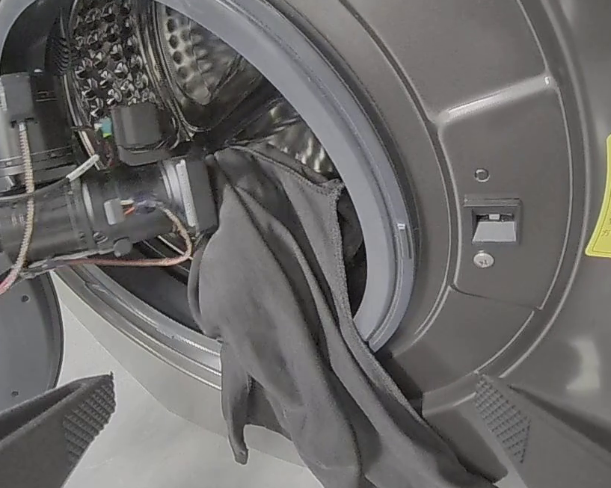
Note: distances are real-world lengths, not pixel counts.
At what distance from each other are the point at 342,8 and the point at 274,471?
23.46 inches

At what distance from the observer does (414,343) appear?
22.9 centimetres

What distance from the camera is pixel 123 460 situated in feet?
1.984

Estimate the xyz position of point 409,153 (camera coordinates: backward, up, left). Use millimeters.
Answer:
(-140, 33, -39)

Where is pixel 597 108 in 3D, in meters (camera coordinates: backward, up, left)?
(-0.096, 0.037, -0.088)

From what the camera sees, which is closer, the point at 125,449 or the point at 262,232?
the point at 262,232

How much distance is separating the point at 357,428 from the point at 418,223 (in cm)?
18.6

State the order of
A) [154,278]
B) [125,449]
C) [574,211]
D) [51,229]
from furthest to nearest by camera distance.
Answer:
[125,449], [154,278], [51,229], [574,211]

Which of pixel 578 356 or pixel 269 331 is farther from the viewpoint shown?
pixel 269 331

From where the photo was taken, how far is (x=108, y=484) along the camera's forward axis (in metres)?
0.575

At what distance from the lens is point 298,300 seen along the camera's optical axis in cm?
24.3

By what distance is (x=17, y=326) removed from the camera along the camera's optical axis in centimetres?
34.0

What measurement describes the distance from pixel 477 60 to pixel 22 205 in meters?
0.252

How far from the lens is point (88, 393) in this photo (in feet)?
0.288

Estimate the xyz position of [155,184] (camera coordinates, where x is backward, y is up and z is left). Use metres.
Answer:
(-0.233, 0.036, 0.095)

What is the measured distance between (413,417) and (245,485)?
0.386 metres

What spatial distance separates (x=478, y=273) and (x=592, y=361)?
0.082m

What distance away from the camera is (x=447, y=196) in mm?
148

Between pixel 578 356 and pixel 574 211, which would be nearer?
pixel 574 211

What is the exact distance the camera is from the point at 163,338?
416 millimetres

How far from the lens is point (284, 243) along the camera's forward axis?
238 millimetres

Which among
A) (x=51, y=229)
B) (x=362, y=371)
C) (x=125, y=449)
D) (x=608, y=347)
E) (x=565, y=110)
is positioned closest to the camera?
(x=565, y=110)

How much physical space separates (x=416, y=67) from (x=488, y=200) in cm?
5.8
